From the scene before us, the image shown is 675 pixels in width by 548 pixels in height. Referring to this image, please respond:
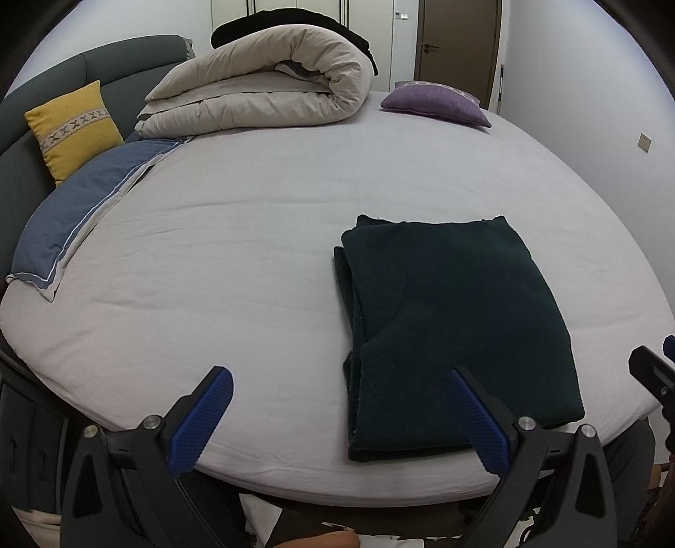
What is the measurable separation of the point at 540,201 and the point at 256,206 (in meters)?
0.574

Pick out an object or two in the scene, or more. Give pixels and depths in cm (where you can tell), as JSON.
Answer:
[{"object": "blue pillow", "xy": [80, 210]}, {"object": "rolled beige duvet", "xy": [262, 84], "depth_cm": 60.4}, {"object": "bed", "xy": [236, 261], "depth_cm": 30.6}, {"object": "purple cushion", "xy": [434, 103], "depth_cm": 71.6}, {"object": "dark green garment", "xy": [456, 324], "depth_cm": 21.1}, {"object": "yellow cushion", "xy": [71, 130]}]

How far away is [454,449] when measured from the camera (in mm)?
171

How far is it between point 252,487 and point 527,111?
2.836m

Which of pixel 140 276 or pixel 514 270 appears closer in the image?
pixel 514 270

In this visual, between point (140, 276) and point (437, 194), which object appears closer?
point (140, 276)

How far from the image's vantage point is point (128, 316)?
0.252 m

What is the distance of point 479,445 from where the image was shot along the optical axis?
0.249 feet

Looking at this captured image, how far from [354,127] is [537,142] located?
0.851 metres

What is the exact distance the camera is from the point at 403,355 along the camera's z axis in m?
0.188

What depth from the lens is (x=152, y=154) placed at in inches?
23.47

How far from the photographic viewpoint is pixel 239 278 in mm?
289

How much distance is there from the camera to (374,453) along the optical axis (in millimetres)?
165

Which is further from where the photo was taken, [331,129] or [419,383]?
[331,129]

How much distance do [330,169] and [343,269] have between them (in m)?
0.273

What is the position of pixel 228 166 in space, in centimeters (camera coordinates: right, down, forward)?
(-24.5, -27.5, 49.5)

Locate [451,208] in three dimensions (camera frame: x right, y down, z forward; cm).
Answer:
(18.1, -13.3, 37.8)

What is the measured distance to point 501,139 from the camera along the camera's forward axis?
0.674 m
